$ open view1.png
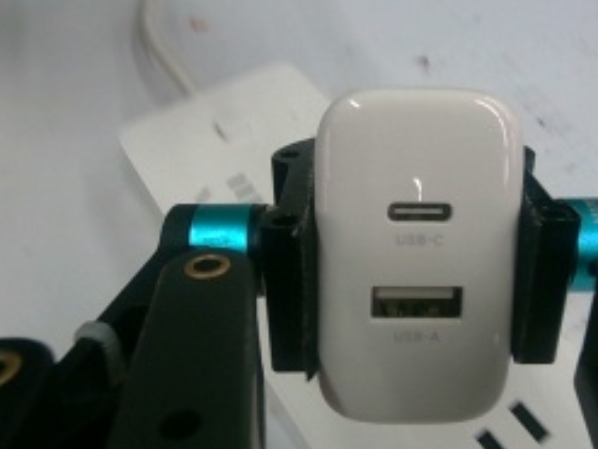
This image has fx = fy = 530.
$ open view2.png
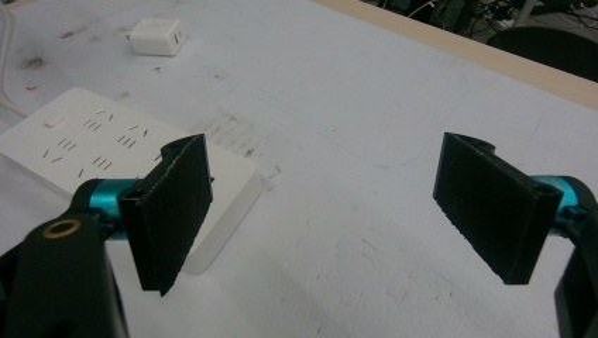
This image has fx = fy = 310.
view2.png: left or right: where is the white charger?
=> Left
